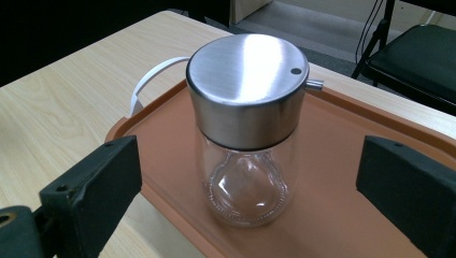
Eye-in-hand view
<question>3 centimeters wide hole, the brushed steel lid located at (247, 70) pass or not</question>
<answer>no</answer>
<question>what is distance of the brushed steel lid located at (247, 70) to the camera
Measure in centimeters. Roughly is fine. Just the number.</question>
<answer>10</answer>
